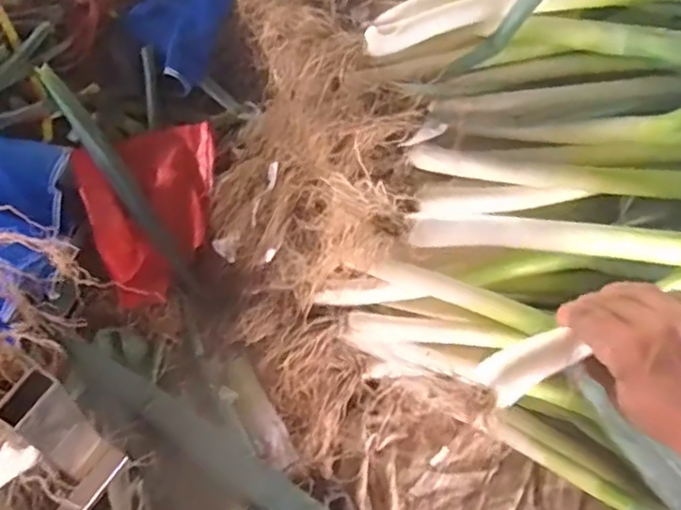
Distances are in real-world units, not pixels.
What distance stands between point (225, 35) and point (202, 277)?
0.371 meters

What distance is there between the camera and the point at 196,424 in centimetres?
74.0

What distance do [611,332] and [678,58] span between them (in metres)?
0.350

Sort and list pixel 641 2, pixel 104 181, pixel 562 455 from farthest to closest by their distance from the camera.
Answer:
pixel 104 181
pixel 562 455
pixel 641 2

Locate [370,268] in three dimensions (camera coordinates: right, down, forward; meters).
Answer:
(0.029, 0.013, 0.645)

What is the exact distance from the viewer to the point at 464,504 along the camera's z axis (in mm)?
732

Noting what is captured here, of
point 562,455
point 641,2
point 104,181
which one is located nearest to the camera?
point 641,2

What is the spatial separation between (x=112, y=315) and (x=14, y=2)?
1.770ft

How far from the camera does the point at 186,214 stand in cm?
83.9

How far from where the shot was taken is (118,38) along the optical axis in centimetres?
96.9

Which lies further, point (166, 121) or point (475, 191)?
point (166, 121)

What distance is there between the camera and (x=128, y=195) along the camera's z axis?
85.0cm

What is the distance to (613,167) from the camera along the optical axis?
652 mm

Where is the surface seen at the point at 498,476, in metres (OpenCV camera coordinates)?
(0.180, 0.254, 0.751)

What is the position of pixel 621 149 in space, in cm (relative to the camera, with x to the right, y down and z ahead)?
(27.4, -10.3, 64.1)

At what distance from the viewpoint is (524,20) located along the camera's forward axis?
2.040ft

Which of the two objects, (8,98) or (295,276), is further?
(8,98)

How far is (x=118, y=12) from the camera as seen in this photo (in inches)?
39.56

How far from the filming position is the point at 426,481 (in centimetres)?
73.9

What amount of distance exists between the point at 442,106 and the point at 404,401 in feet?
1.158

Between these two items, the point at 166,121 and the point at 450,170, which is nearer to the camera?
the point at 450,170

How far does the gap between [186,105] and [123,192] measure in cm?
15.8

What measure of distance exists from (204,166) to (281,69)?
8.38 inches
